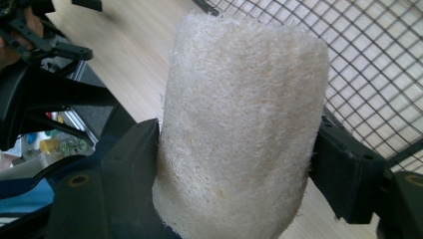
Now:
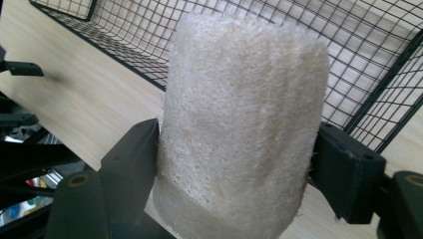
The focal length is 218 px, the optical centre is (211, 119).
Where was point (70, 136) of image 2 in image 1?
[114, 80]
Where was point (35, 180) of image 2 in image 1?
[53, 114]
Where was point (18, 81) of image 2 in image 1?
[68, 11]
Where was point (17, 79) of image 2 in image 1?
[68, 9]
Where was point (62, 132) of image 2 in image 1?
[106, 75]
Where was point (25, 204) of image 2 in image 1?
[42, 134]
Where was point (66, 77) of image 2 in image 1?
[121, 17]
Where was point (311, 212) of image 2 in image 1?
hidden
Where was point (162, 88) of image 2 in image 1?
hidden
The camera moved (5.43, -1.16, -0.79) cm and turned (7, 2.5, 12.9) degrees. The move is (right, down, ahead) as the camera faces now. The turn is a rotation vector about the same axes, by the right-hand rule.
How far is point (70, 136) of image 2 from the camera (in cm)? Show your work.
In image 1: (114, 80)
Lens distortion: small
Without the rotation = (114, 80) rotated by (-7, -2.5, -12.9) degrees = (100, 130)
Parallax in x = 100 - 70 = 30 px
Pixels from centre = 100 - 211 = -111 px
Depth = (focal length * move right - pixels from centre * move ahead) / parallax = (218 * 5.43 - (-111) * (-0.79)) / 30 = (1183.74 - 87.69) / 30 = 1096.05 / 30 = 36.5 cm
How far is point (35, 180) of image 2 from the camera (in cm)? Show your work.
In image 1: (53, 114)
Lens distortion: small
Without the rotation = (53, 114) rotated by (-7, -2.5, -12.9) degrees = (42, 179)
Parallax in x = 42 - 35 = 7 px, too small to triangulate
Depth: about 143.9 cm
